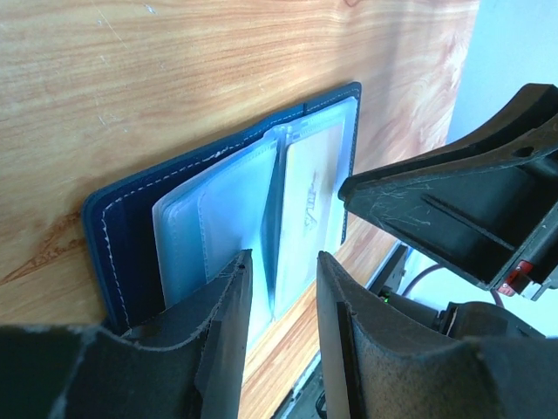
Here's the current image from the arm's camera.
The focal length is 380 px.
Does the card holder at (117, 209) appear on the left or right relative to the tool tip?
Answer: Left
